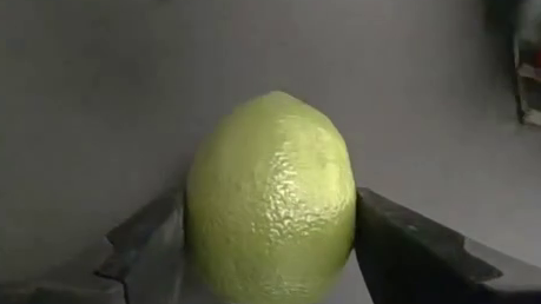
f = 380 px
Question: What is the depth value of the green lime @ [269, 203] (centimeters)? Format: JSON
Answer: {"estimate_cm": 9.4}

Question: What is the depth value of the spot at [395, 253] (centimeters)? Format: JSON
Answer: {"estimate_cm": 8.4}

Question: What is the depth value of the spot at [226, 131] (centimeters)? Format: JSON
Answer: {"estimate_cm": 10.6}

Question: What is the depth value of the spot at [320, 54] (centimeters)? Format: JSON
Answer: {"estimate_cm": 18.5}

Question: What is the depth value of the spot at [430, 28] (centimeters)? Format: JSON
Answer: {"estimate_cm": 21.8}

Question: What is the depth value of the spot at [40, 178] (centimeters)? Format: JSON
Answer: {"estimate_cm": 12.7}

